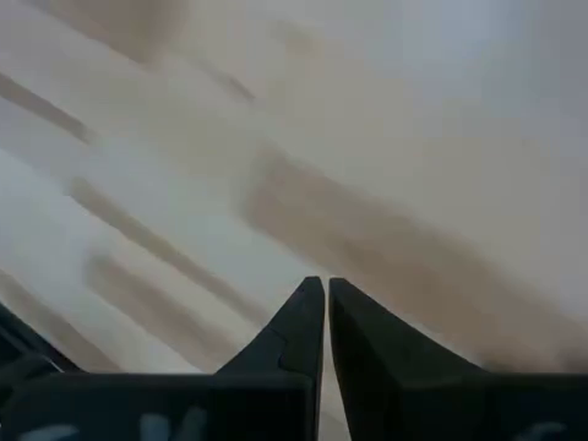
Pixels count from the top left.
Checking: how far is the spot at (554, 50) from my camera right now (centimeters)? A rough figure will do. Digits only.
15
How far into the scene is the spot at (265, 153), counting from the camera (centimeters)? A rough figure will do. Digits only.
19
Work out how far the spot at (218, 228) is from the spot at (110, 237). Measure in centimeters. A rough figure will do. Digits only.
7
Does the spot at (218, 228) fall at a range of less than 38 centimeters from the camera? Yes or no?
Yes.
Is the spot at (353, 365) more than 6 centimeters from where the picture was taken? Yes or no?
Yes.
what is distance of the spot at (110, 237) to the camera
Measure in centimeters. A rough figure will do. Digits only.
22
